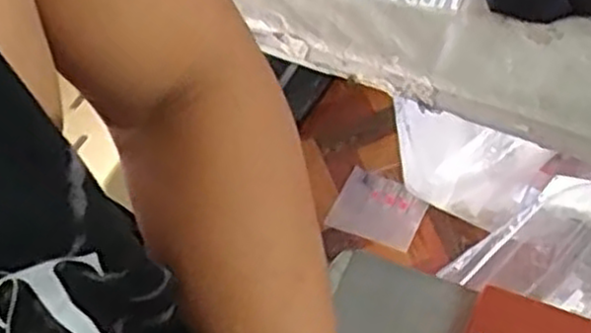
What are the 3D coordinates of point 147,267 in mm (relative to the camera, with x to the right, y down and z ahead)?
(-56, 39, 306)

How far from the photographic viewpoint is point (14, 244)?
0.24 metres

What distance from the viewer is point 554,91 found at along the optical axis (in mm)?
654

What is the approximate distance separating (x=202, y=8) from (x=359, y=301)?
0.650 feet

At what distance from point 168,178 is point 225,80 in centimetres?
5.1

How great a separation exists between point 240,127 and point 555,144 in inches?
15.81

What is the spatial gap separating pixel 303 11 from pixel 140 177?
434mm

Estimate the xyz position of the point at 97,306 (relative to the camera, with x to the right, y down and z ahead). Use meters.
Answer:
(-0.077, 0.055, 0.313)

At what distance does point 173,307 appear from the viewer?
366mm

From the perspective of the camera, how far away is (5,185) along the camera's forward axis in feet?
0.75

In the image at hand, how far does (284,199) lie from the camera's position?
360 mm

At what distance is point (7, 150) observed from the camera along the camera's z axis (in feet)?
0.74

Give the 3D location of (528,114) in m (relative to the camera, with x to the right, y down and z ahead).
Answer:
(0.213, -0.048, 0.649)

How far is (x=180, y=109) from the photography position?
0.34 metres

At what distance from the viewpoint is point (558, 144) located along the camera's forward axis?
0.66m

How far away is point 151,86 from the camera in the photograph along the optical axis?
1.099 feet
